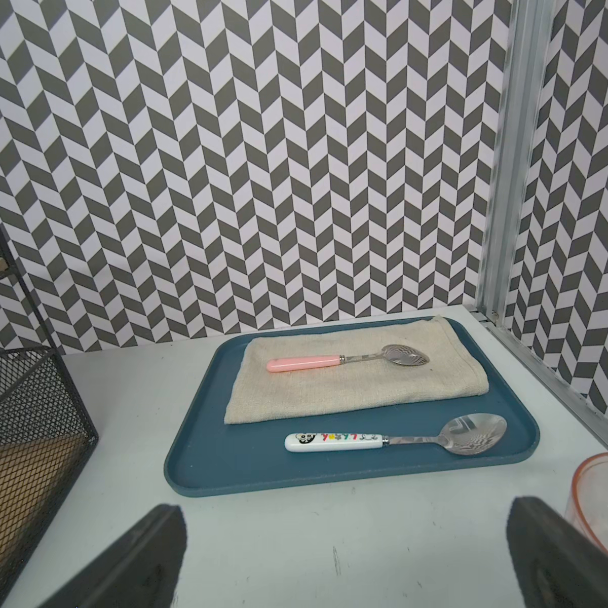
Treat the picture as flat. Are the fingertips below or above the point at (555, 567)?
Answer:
The fingertips appear above the point at (555, 567) in the picture.
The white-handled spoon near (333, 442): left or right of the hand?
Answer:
To reach the white-handled spoon near (333, 442), the hand has to go right.
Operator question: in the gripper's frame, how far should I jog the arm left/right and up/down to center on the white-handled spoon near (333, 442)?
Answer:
The alignment correction needed for the white-handled spoon near (333, 442) in the tool frame is 0.014 m to the right and 0.134 m down.
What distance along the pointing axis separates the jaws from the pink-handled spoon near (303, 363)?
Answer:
The gripper's remaining advance to be level with the pink-handled spoon near (303, 363) is 0.260 m.
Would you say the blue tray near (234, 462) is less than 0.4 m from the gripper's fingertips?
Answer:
yes
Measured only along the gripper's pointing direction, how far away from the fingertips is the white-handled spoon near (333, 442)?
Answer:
The gripper's remaining advance to be level with the white-handled spoon near (333, 442) is 0.152 m.
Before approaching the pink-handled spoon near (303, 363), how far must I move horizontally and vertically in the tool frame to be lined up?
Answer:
To center the pink-handled spoon near (303, 363) on the tool axis, the gripper moves 0.015 m to the left and 0.134 m down.
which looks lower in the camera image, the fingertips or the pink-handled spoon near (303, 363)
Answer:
The fingertips are lower in the camera image.
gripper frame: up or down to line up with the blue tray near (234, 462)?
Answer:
To aim directly at the blue tray near (234, 462), the end effector must shift, in its own frame, down.
